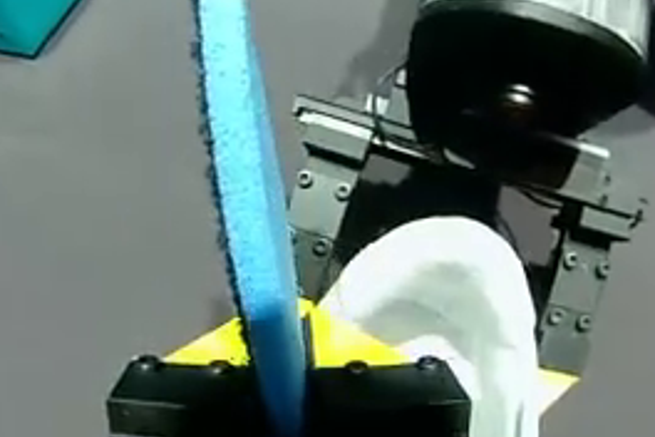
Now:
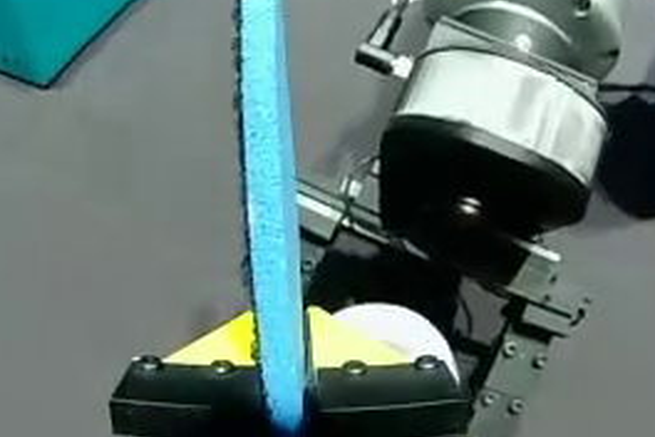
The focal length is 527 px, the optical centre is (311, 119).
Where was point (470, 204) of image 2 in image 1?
[520, 93]
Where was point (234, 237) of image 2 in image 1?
hidden
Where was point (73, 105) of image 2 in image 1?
[65, 72]
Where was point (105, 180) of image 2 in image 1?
[109, 142]
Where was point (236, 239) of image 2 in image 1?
hidden
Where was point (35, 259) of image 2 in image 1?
[46, 238]
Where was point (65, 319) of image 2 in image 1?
[86, 297]
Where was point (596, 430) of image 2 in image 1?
out of view
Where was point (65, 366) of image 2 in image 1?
[93, 348]
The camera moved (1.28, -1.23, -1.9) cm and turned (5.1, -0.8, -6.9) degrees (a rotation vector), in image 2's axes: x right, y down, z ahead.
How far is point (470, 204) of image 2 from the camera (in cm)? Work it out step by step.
Same point in image 1: (520, 93)
Lens distortion: too large to triangulate
Depth ≈ 14.7 cm
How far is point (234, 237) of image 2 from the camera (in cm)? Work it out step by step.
Same point in image 1: hidden, so can't triangulate
Depth ≈ 28.5 cm
